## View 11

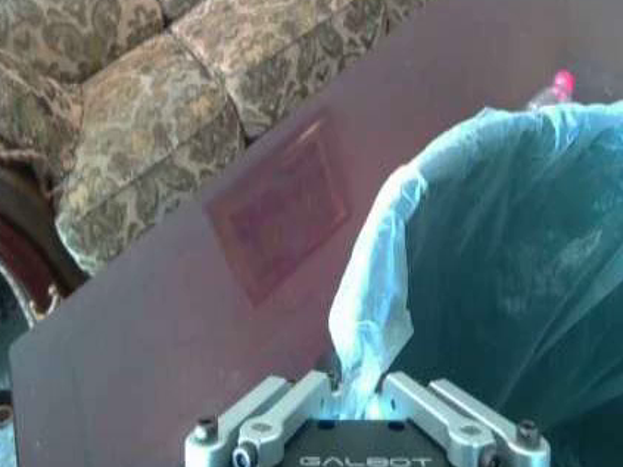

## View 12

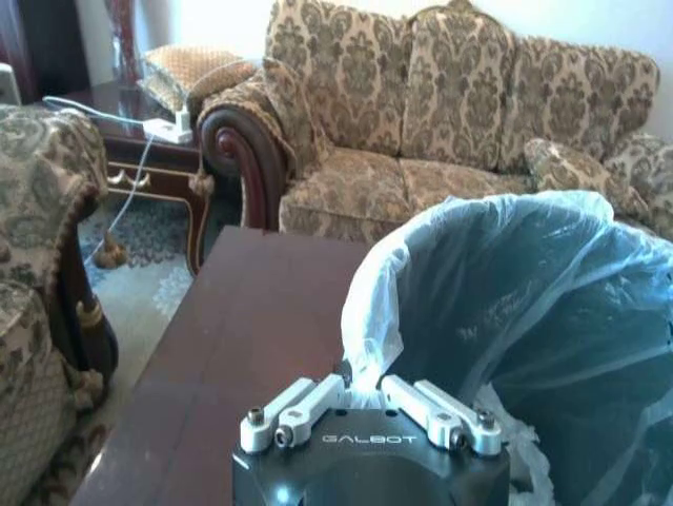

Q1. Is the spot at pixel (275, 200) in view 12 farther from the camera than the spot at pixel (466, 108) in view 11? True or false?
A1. True.

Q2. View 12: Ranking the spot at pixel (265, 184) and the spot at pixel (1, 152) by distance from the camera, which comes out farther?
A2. The spot at pixel (265, 184).

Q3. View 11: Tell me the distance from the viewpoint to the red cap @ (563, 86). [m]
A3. Roughly 0.782m.

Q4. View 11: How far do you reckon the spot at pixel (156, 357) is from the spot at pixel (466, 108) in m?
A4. Roughly 0.651m.

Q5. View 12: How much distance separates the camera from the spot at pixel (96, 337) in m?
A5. Roughly 1.075m.

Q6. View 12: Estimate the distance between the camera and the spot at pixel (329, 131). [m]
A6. Roughly 1.826m.

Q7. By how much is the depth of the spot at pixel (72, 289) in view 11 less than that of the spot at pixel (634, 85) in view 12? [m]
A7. 0.409m.

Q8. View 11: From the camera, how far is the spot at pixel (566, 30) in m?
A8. Roughly 0.951m.

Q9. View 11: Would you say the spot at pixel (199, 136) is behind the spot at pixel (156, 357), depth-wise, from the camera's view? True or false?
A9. True.

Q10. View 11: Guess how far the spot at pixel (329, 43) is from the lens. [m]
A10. Roughly 1.463m.

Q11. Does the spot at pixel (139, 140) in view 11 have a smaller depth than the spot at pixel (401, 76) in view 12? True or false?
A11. True.

